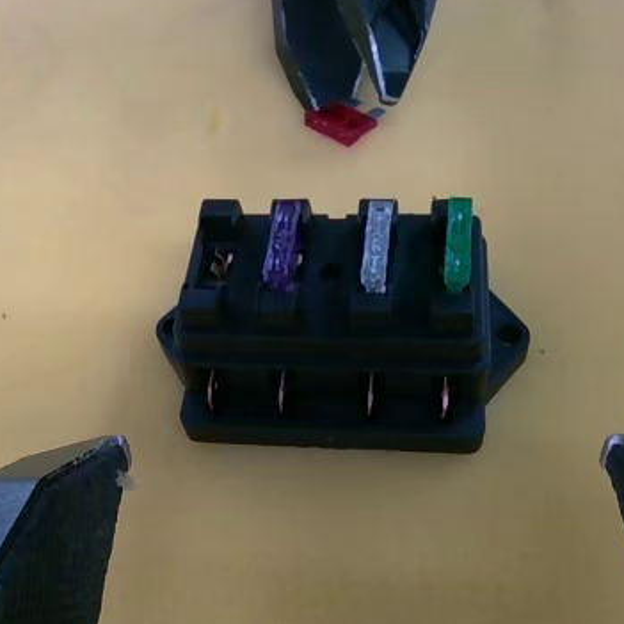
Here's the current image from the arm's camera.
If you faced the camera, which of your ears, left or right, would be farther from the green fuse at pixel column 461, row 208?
right
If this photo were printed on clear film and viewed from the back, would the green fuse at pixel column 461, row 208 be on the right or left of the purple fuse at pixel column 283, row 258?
left
